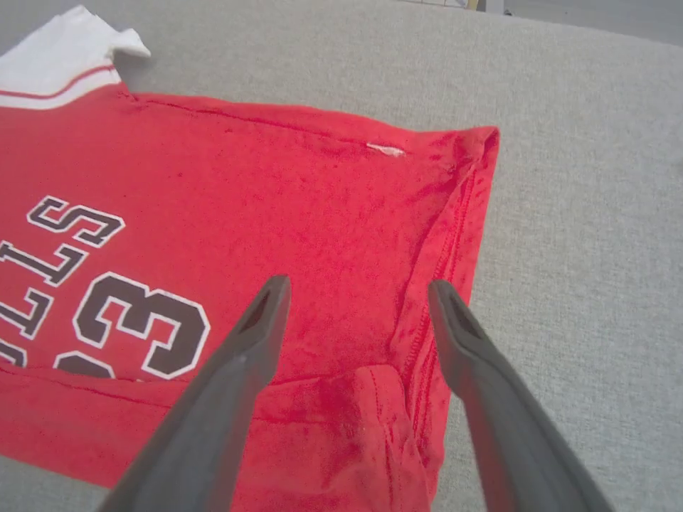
Q: Tell me which of pixel (550, 385) and the garment near (281, 185) sits nearer to the lens.
A: pixel (550, 385)
Q: So how far away from us is pixel (536, 237) in this picture?
A: 21.1 centimetres
Q: camera to pixel (649, 378) distance pls
A: 18.1 centimetres
Q: From the garment near (281, 185), how far is pixel (420, 386)?
A: 14.9 centimetres
Q: Need the farther of pixel (435, 494) and pixel (489, 103) from the camera.
A: pixel (489, 103)
Q: Quick one: depth of pixel (23, 104)?
A: 27.2 centimetres
Q: Let me know the depth of pixel (420, 386).
A: 17.3 centimetres
